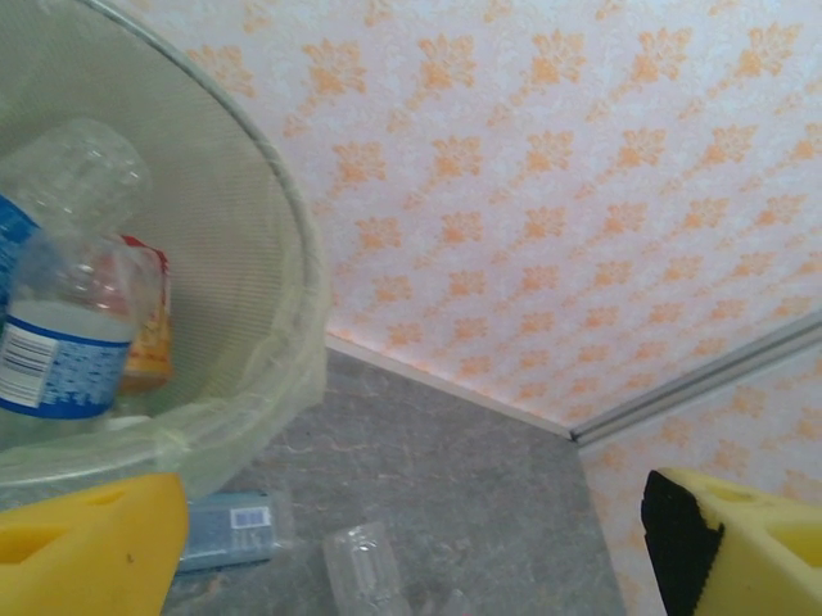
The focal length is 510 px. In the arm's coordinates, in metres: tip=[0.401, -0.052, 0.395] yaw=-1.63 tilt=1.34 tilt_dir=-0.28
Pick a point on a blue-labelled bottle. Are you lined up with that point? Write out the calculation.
Blue-labelled bottle: at (230, 529)
Spot straight below the gripper: below the picture
Gap right in the picture ≈ 0.098 m
Gap up in the picture ≈ 0.116 m
Picture right, in the arm's axes = (cos(yaw), sin(yaw)) = (cos(-1.63), sin(-1.63)) = (-0.059, -0.998)
Picture up, in the arm's axes = (-sin(yaw), cos(yaw)) = (0.998, -0.059)
Move = gap right × picture right + gap up × picture up = 0.098 × (-0.059, -0.998) + 0.116 × (0.998, -0.059) = (0.110, -0.105) m
New position = tip + move = (0.401, -0.052) + (0.110, -0.105) = (0.511, -0.157) m
Length of the move = √(0.110² + (-0.105)²) = 0.152 m
Lined up (within 0.02 m)? 0.152 ≥ 0.02, so no
